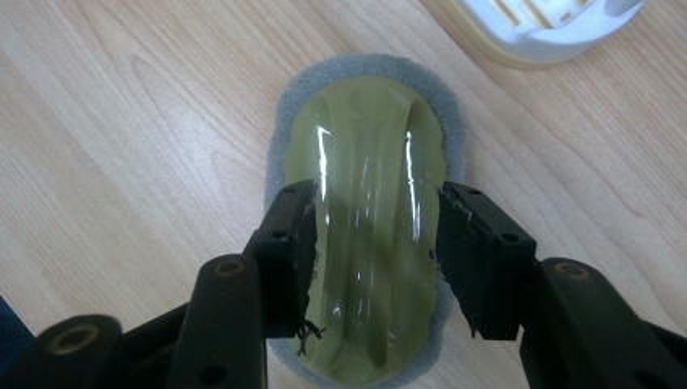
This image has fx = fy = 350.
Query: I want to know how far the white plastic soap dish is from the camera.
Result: approximately 141 mm
